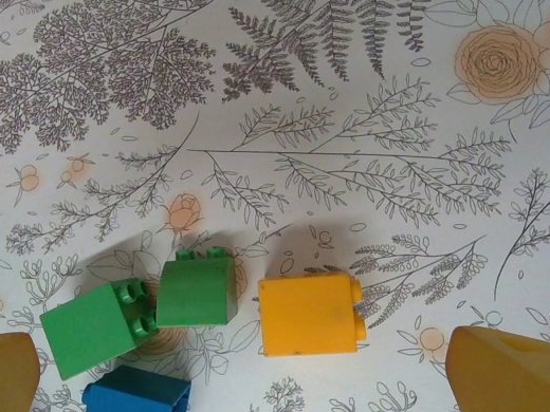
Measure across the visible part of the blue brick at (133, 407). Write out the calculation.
Real span ≈ 4.7 cm
Edge pixels: (86, 407), (185, 407)
Apparent span = 185 - 86 = 99 px
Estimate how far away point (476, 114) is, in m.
0.20
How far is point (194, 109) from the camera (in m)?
0.22
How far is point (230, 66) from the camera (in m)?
0.22
